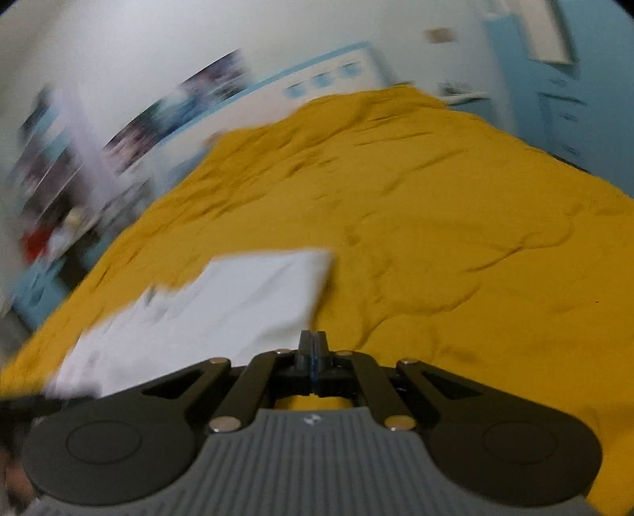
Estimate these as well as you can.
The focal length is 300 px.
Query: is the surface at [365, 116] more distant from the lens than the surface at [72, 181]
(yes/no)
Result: no
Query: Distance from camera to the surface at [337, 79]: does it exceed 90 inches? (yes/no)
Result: no
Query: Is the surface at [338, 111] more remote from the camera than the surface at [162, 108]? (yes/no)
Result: no
